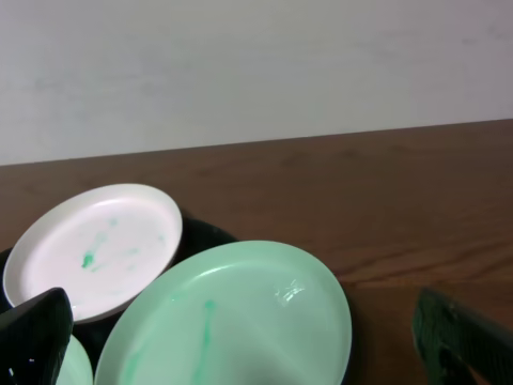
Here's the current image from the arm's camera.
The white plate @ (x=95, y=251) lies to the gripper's left.
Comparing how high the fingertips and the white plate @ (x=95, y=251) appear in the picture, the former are lower.
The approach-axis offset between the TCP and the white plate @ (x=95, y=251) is 9.4 in.
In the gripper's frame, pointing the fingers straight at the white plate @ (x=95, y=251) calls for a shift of 6.0 in left and 5.6 in down.
